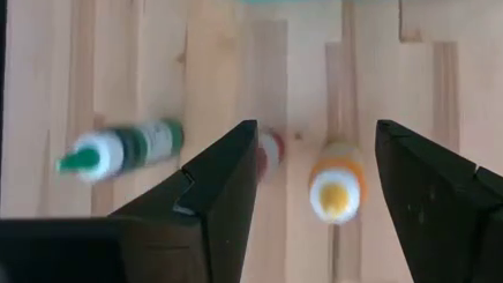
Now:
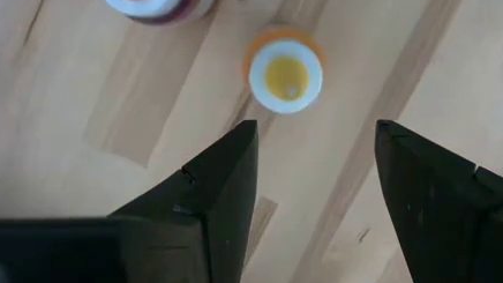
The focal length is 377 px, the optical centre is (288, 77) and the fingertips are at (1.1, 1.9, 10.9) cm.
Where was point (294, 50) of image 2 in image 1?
[340, 178]
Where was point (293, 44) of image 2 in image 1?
[339, 173]
